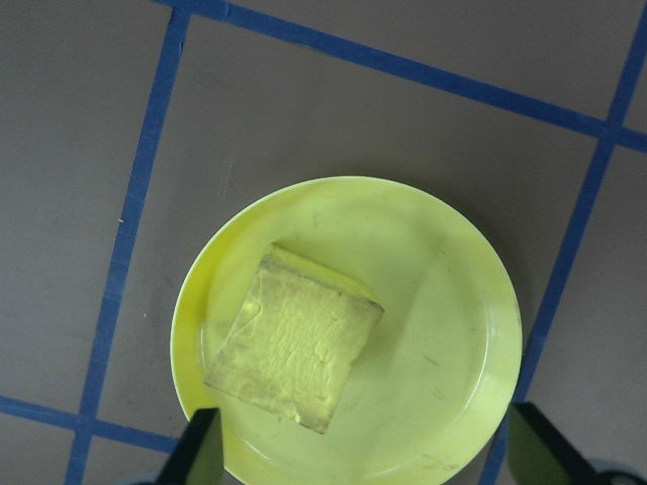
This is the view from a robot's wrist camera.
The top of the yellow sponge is 56 mm above the table.
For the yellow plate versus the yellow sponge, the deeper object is the yellow plate.
